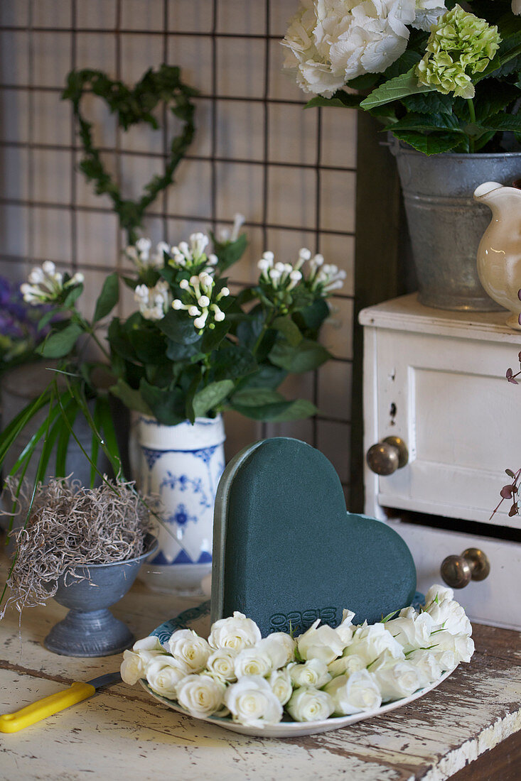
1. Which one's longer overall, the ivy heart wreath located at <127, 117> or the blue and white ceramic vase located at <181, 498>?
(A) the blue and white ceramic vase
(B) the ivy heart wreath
B
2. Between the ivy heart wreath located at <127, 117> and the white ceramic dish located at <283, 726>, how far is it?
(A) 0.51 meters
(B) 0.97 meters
B
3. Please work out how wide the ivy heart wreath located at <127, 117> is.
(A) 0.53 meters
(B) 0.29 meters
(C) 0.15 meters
C
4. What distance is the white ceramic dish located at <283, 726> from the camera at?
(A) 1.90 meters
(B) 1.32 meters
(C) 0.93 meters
B
